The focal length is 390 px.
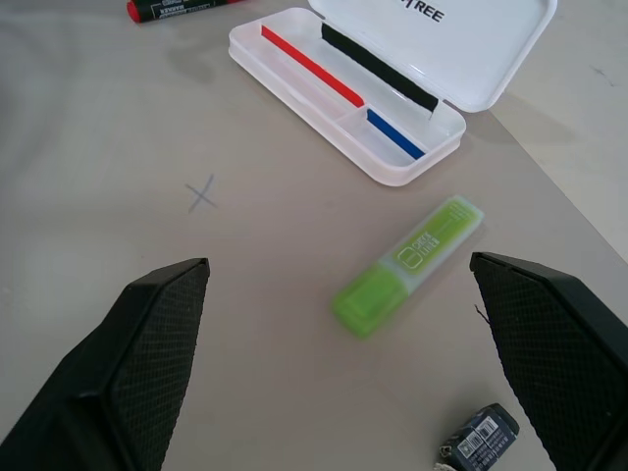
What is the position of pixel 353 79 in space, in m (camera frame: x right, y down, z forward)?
(0.036, -0.124, 0.307)

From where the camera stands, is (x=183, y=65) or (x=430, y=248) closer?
(x=430, y=248)

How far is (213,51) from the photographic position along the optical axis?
31.7 cm

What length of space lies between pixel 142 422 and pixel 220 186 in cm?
19.0

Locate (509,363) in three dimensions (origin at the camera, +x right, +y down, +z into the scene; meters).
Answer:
(0.044, 0.028, 0.083)

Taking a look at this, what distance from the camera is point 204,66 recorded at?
30.6 centimetres

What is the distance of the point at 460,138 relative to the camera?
284mm

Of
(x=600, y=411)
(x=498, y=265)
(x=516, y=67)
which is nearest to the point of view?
(x=600, y=411)

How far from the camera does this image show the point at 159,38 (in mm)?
325

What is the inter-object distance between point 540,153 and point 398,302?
184 mm

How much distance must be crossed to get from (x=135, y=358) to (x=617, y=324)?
0.079 metres

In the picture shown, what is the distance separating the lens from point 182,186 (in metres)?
0.239

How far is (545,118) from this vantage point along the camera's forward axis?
311mm

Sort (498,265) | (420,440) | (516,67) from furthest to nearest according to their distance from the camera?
(516,67)
(420,440)
(498,265)

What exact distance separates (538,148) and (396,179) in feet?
0.417

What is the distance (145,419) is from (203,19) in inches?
14.35

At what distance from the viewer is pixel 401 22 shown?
0.279 m

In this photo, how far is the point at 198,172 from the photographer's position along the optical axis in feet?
0.807

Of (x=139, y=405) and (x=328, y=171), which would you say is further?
(x=328, y=171)

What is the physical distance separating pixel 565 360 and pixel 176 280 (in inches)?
2.96

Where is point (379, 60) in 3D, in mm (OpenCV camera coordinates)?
(54, -134, 293)

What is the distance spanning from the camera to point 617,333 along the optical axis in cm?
6.2

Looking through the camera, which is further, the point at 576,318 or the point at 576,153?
the point at 576,153
